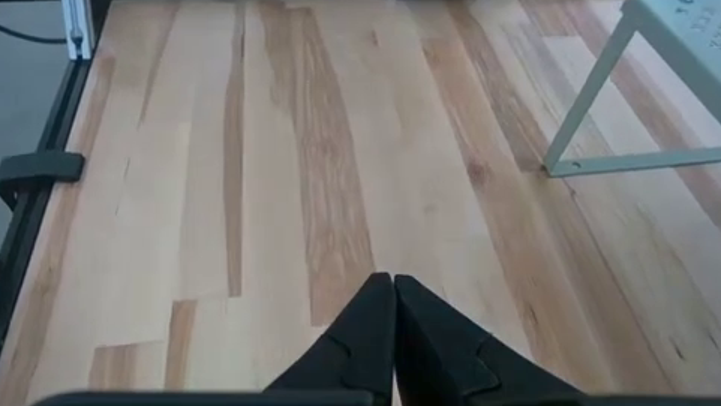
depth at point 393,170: 39.4cm
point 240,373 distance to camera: 28.4cm
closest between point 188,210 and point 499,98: Point 188,210
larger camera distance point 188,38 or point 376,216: Point 188,38
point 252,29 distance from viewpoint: 50.7cm
